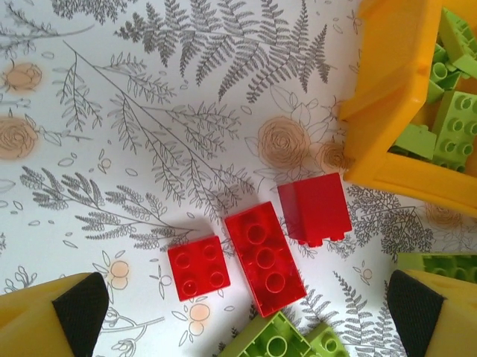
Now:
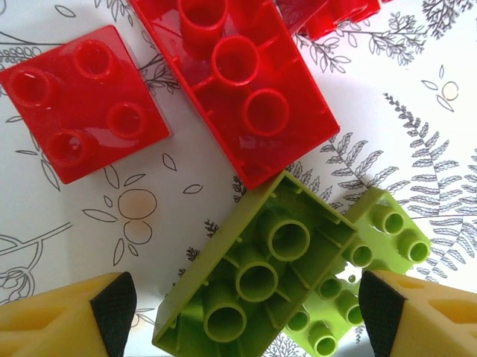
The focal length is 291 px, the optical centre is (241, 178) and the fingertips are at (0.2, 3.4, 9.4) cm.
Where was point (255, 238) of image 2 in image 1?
[258, 342]
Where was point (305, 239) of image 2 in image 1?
[284, 347]
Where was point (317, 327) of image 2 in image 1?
out of view
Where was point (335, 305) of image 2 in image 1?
out of view
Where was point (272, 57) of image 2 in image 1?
[281, 257]
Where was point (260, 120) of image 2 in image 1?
[272, 285]
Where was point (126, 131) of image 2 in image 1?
[215, 283]
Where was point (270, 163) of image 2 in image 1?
[273, 305]
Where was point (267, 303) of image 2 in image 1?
out of view
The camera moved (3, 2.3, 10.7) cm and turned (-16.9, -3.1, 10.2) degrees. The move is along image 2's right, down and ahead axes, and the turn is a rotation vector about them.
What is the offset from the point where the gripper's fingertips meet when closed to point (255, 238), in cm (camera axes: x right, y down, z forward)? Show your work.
Same point in image 1: (258, 342)
Lens distortion: small
With the camera's turn undone = (258, 342) rotated by (16.9, 3.1, -10.2) degrees = (290, 237)
Parallax in x = 290 − 255 = 35 px
Pixels from centre = 290 − 241 = 49 px
Depth = (focal length × move right − pixels from centre × move ahead) ÷ parallax = (291 × 3 − 49 × 10.7) ÷ 35 = (873 − 524.3) ÷ 35 = 348.7 ÷ 35 = 10.0 cm
Right of the camera = (x − centre x) × depth ÷ focal length = (255 − 241) × 10.0 ÷ 291 = 0.5 cm
Down from the camera = (y − centre y) × depth ÷ focal length = (238 − 178) × 10.0 ÷ 291 = 2.1 cm
Offset = (right, down, depth) − fingertips = (0.5, 2.1, 10.0) − (0.2, 3.4, 9.4) = (0.3, -1.3, 0.6) cm
Between the fingers? maybe
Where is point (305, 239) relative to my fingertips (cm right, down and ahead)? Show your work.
Same point in image 1: (284, 347)
Lens distortion: small
With the camera's turn undone = (284, 347) rotated by (16.9, 3.1, -10.2) degrees = (314, 238)
Parallax in x = 314 − 305 = 9 px, too small to triangulate
Depth by eye ≈ 8.9 cm
Right of the camera = (x − centre x) × depth ÷ focal length = (305 − 241) × 8.9 ÷ 291 = 2.0 cm
Down from the camera = (y − centre y) × depth ÷ focal length = (239 − 178) × 8.9 ÷ 291 = 1.9 cm
Offset = (right, down, depth) − fingertips = (2.0, 1.9, 8.9) − (0.2, 3.4, 9.4) = (1.8, -1.5, -0.5) cm
Between the fingers? maybe
